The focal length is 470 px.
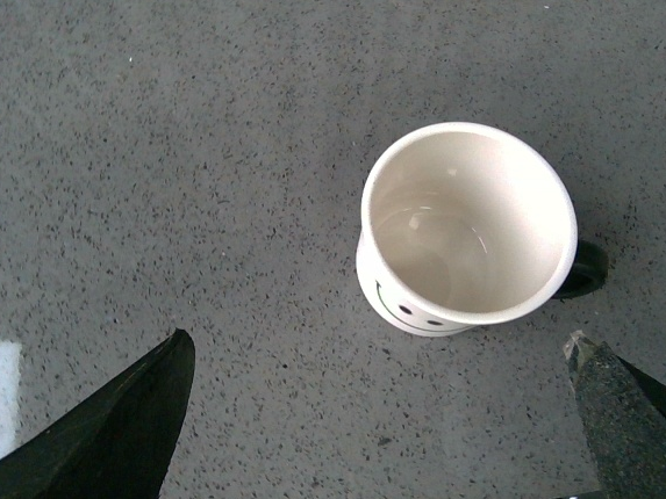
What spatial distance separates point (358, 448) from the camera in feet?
0.803

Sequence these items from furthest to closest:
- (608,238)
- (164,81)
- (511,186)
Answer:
(164,81) > (608,238) > (511,186)

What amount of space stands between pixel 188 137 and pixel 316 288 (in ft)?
0.417

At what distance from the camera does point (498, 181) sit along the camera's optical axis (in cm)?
23.1

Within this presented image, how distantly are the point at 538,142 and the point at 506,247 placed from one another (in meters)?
0.097

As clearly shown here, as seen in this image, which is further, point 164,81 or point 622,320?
point 164,81

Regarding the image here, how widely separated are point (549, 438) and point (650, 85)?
0.824 ft

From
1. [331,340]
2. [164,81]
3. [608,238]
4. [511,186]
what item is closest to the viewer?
[511,186]

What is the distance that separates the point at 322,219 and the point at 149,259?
4.10 inches

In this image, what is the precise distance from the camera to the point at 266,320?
0.866 ft

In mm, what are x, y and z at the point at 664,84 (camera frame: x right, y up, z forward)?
(232, 116, 320)

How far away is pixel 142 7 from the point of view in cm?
32.7

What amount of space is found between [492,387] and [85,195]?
0.864 ft

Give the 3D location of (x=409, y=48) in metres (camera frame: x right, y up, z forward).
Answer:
(0.053, 0.140, 0.321)

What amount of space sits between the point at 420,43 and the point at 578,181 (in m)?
0.142

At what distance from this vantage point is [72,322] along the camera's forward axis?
0.258 m

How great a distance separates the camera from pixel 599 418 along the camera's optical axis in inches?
3.51

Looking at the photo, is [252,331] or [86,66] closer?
[252,331]

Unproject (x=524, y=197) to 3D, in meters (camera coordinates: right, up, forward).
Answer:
(0.091, 0.024, 0.218)

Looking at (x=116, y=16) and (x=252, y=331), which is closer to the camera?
(x=252, y=331)

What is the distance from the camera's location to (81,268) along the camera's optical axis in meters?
0.267

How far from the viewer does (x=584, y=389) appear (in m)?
0.094

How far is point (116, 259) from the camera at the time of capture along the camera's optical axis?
10.62 inches
